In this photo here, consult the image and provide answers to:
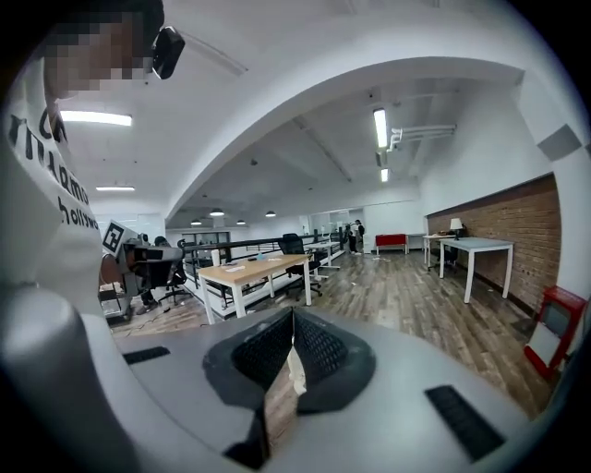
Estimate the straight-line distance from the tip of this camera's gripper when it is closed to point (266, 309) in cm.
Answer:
208.9

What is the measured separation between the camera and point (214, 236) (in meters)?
5.38

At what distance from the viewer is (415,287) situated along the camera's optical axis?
1892mm

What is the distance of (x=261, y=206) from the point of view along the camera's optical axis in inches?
236.72

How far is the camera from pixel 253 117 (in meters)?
1.10

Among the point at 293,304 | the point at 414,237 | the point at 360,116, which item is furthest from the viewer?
the point at 414,237

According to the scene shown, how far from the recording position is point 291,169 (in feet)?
14.93

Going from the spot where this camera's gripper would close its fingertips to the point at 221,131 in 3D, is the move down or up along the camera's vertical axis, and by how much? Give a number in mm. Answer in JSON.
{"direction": "up", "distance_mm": 1527}

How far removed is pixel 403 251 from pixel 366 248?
5.324ft

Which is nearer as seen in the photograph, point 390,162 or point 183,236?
point 390,162

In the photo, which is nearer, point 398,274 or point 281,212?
point 398,274

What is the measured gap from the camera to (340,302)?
192.1 centimetres

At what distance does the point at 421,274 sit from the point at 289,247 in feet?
9.64

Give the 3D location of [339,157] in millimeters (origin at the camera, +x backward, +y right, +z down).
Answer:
(-4053, 1451, -2685)

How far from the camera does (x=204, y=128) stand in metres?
1.62

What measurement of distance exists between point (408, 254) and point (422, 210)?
1909 millimetres

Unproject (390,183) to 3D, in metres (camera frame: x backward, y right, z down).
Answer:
(-5.070, 4.089, -2.421)

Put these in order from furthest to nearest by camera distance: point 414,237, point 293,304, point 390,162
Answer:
point 414,237
point 390,162
point 293,304

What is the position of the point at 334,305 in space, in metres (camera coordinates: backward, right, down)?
(-1.859, 0.573, 0.946)

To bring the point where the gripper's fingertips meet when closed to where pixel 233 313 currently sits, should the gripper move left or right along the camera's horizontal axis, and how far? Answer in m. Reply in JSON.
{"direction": "left", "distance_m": 0.868}

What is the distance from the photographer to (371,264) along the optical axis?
384.7 centimetres

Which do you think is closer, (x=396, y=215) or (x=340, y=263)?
(x=340, y=263)

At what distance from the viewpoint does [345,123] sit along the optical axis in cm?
247.7

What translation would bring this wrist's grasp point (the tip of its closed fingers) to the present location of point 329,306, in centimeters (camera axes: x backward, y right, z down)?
(-174.9, 49.8, 90.1)

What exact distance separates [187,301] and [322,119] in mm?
4329

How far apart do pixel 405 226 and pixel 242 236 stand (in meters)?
6.89

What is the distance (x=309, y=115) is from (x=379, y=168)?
12.908 feet
